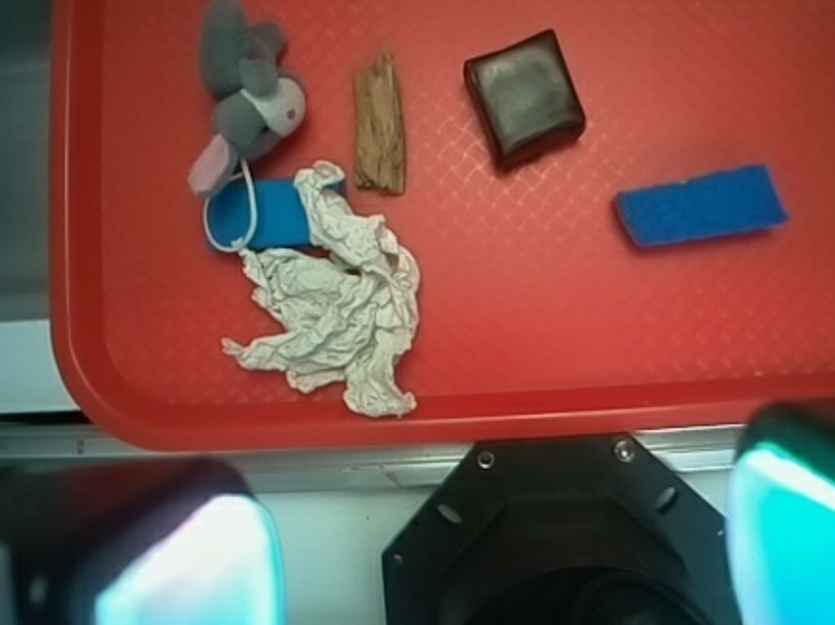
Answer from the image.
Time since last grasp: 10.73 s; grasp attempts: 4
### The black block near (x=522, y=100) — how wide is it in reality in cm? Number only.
4.5

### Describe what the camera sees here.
A red tray holds a grey plush toy with a white cord, a rough brown piece that looks like wood or bark, a dark square block, two blue pieces and some crumpled pale paper. The crumpled paper and the toy's cord lie partly over one of the blue pieces. Dark, blurry gripper parts with bright cyan glare show in the lower corners, with a black plate between them.

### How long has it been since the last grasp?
10.73 s

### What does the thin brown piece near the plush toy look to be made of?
Wood or bark

